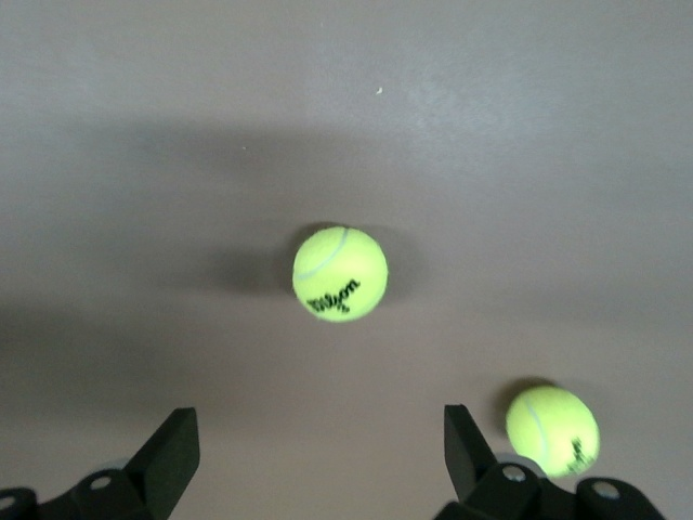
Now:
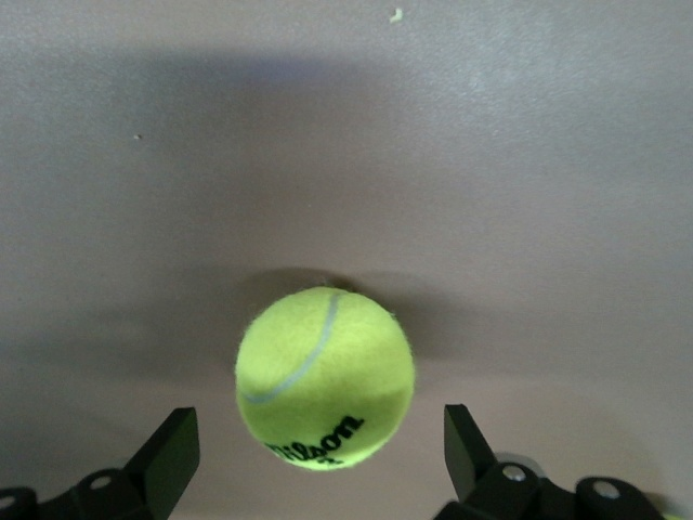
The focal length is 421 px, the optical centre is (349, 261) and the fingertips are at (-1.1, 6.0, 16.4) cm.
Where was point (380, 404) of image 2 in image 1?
[369, 278]
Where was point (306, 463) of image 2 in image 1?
[328, 312]
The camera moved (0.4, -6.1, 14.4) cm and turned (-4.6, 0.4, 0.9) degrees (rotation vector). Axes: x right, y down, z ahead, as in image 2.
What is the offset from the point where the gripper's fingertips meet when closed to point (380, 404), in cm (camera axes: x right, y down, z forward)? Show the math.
In image 1: (369, 278)
Lens distortion: small
Without the rotation = (369, 278) rotated by (4.6, -0.4, -0.9) degrees = (366, 244)
Shift in y = 244 - 404 = -160 px
Pixels from centre = 244 - 261 = -17 px
Depth = (focal length · move down - pixels from centre · move ahead) / shift = (421 · (-6.1) - (-17) · 14.4) / (-160) = (-2568.1 - (-244.8)) / (-160) = -2323.3 / (-160) = 14.5 cm
Right of the camera = (x - centre x) · depth / focal length = (380 - 349) · 14.5 / 421 = 1.1 cm
Down from the camera = (y - centre y) · depth / focal length = (404 - 261) · 14.5 / 421 = 4.9 cm
From the fingertips = (right, down, depth) - fingertips = (1.1, 4.9, 14.5) - (-1.1, 6.0, 16.4) = (2.2, -1.1, -1.9) cm
Would closing now pinch that exact spot? maybe
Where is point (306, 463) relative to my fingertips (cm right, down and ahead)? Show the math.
In image 1: (328, 312)
Lens distortion: small
Without the rotation = (328, 312) rotated by (4.6, -0.4, -0.9) degrees = (326, 278)
Shift in y = 278 - 463 = -185 px
Pixels from centre = 278 - 261 = 17 px
Depth = (focal length · move down - pixels from centre · move ahead) / shift = (421 · (-6.1) - 17 · 14.4) / (-185) = (-2568.1 - 244.8) / (-185) = -2812.9 / (-185) = 15.2 cm
Right of the camera = (x - centre x) · depth / focal length = (306 - 349) · 15.2 / 421 = -1.6 cm
Down from the camera = (y - centre y) · depth / focal length = (463 - 261) · 15.2 / 421 = 7.3 cm
From the fingertips = (right, down, depth) - fingertips = (-1.6, 7.3, 15.2) - (-1.1, 6.0, 16.4) = (-0.5, 1.3, -1.2) cm
Would closing now pinch that exact spot? maybe
